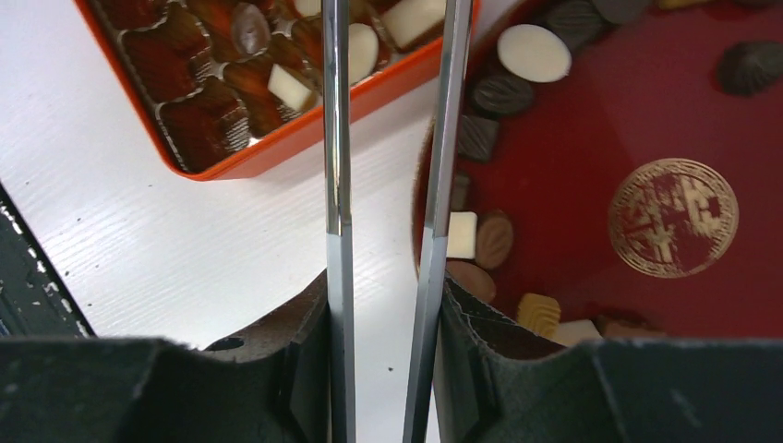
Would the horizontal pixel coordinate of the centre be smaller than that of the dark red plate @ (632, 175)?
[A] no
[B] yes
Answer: [B]
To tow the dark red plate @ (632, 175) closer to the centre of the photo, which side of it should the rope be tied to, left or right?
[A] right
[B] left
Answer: [B]
